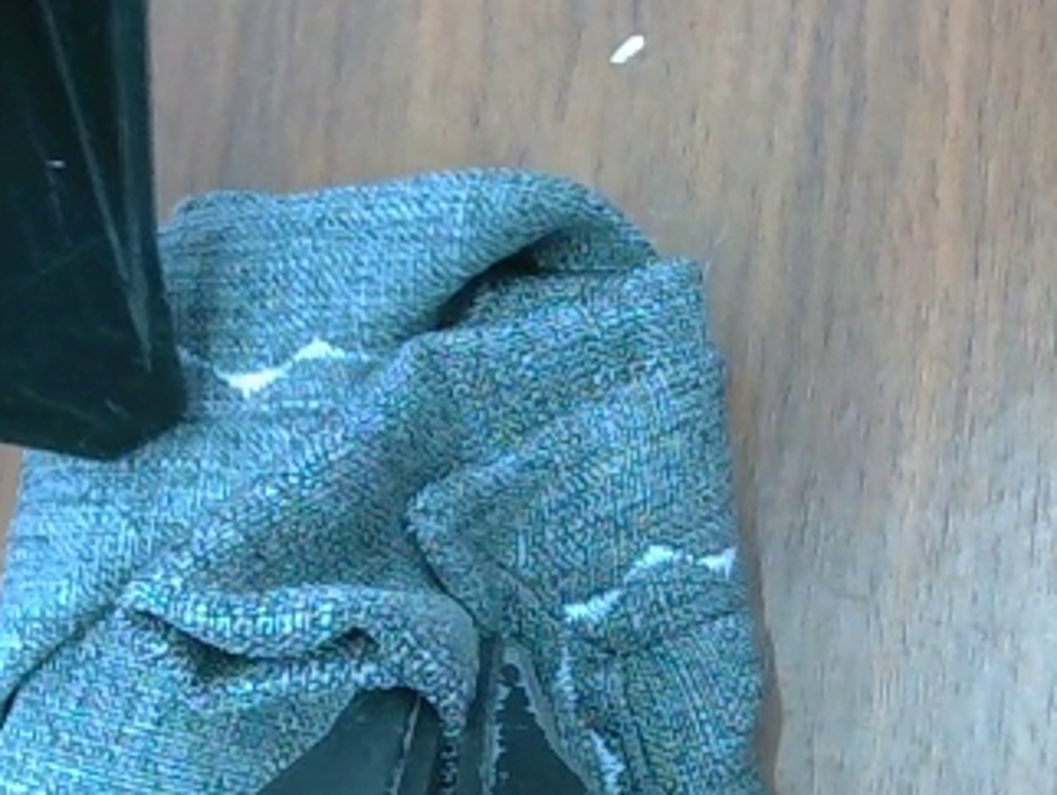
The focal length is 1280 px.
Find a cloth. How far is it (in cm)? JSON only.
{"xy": [454, 431], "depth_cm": 15.8}
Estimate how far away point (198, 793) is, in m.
0.155
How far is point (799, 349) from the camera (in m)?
0.167
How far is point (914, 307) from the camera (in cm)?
16.5
